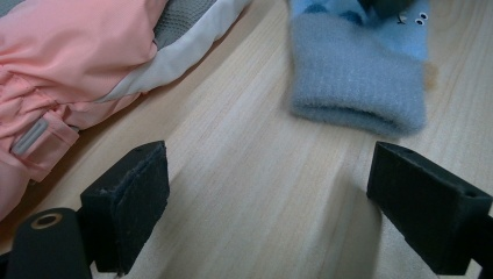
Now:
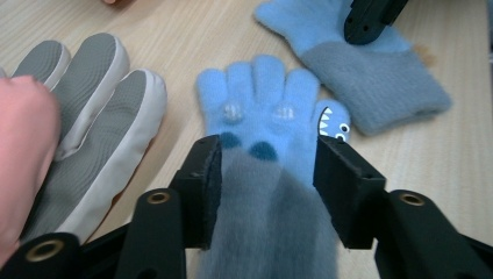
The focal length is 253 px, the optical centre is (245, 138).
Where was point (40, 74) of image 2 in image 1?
out of view
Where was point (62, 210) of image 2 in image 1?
[179, 30]
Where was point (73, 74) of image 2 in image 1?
out of view
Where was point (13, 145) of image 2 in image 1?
out of view
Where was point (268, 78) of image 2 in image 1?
out of view
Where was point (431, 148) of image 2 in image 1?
out of view
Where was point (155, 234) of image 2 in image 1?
on the gripper
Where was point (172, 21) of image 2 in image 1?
out of view
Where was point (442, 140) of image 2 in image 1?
out of view
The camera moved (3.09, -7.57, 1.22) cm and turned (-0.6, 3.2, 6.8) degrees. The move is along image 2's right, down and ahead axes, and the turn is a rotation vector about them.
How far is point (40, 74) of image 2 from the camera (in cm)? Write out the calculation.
In image 1: out of view, so can't triangulate
Estimated depth ≈ 13.0 cm
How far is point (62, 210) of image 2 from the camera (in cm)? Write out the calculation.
In image 1: (179, 30)
Lens distortion: small
Corrected for the turn = (179, 30) rotated by (0.6, -3.2, -6.8) degrees = (151, 35)
Disparity in y = 35 − 210 = -175 px
Pixels from centre = 35 − 138 = -103 px
Depth = (focal length × move down − pixels from centre × move ahead) / disparity = (253 × (-7.57) − (-103) × 1.22) / (-175) = (-1915.21 − (-125.66)) / (-175) = -1789.55 / (-175) = 10.2 cm
